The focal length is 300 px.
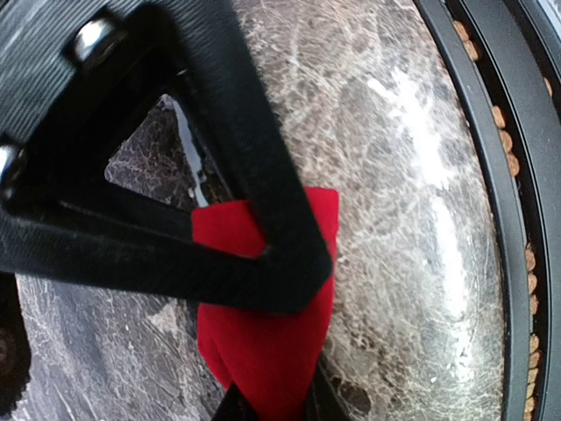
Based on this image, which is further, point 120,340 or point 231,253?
point 120,340

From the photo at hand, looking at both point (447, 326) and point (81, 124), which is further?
point (447, 326)

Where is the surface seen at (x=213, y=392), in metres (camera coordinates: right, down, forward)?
(-0.024, 0.073, 0.105)

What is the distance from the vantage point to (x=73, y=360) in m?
0.131

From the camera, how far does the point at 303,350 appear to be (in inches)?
2.78

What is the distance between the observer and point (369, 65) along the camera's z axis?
0.300 feet

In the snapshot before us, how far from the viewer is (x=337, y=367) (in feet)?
0.303

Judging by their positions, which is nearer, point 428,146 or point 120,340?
point 428,146

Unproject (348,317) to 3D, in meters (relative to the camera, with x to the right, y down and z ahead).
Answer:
(0.024, 0.034, 0.092)

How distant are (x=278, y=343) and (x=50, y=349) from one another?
0.165m

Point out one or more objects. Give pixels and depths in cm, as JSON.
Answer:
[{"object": "bright red sock", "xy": [263, 351], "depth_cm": 6.8}]

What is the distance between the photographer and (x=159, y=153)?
11.3 cm

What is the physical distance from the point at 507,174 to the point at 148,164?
0.133 m

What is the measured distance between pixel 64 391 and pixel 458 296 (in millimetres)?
218

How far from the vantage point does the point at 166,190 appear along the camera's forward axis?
0.112 meters

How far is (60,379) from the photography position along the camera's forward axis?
0.137 m

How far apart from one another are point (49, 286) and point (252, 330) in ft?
0.467

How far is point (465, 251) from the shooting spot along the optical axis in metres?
0.082
